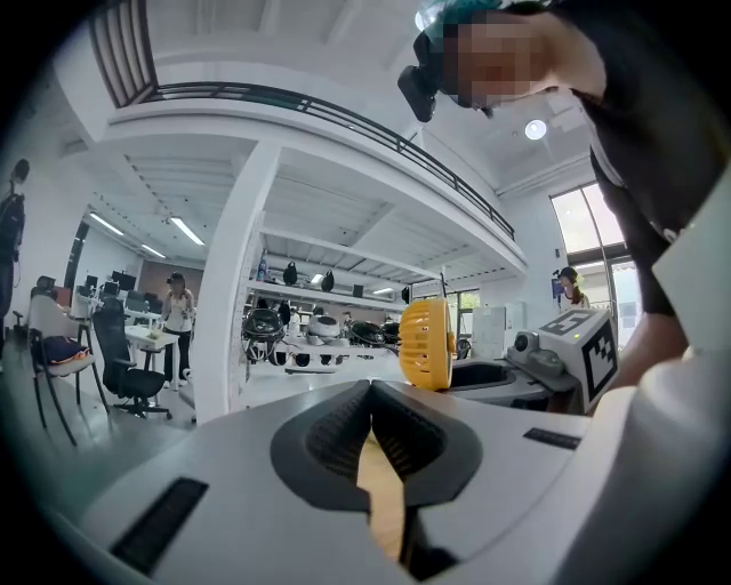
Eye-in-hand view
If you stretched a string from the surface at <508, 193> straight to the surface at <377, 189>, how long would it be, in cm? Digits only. 459.0
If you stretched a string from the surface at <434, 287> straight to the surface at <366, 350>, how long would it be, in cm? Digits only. 507.4
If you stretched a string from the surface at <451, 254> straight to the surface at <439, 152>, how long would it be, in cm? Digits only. 222.7
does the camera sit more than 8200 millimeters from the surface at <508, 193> no
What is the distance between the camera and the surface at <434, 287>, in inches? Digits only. 231.8
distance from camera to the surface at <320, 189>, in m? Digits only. 2.054
